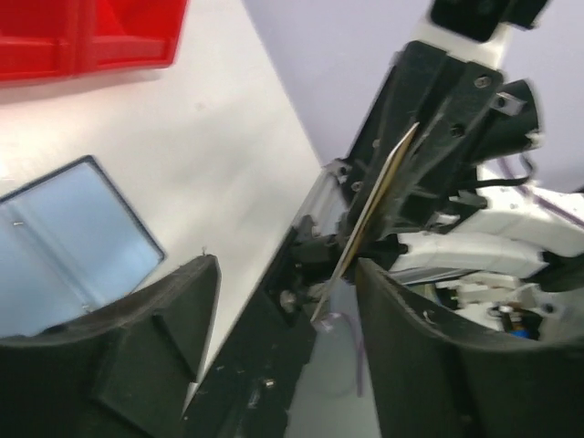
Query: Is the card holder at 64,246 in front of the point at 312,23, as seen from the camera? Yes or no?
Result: Yes
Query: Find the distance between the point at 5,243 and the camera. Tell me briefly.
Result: Close to 0.210m.
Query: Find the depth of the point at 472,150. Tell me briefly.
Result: I'd estimate 0.228m.
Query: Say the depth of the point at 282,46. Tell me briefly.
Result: Approximately 0.659m.
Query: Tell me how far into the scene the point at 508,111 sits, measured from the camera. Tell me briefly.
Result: Close to 0.211m.
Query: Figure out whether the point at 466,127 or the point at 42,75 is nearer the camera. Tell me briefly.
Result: The point at 466,127.
